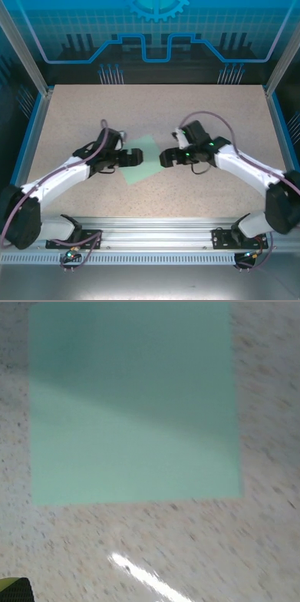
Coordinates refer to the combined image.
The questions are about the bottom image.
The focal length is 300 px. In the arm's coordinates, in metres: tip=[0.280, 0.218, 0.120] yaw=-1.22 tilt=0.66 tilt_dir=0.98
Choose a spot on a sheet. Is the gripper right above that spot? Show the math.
Sheet: pixel (134, 401)
Where the gripper would land: (242, 543)
Gap right in the picture ~ -0.079 m
Gap up in the picture ~ 0.104 m
Picture right, in the arm's axes = (cos(yaw), sin(yaw)) = (cos(-1.22), sin(-1.22)) = (0.344, -0.939)
Picture up, in the arm's axes = (-sin(yaw), cos(yaw)) = (0.939, 0.344)
Move = gap right * picture right + gap up * picture up = -0.079 * (0.344, -0.939) + 0.104 * (0.939, 0.344) = (0.070, 0.110) m
Goal = tip + move = (0.280, 0.218) + (0.070, 0.110) = (0.350, 0.328) m
Distance to move = sqrt(0.070**2 + 0.110**2) = 0.130 m
Lined up (within 0.02 m)? 0.130 >= 0.02, so no
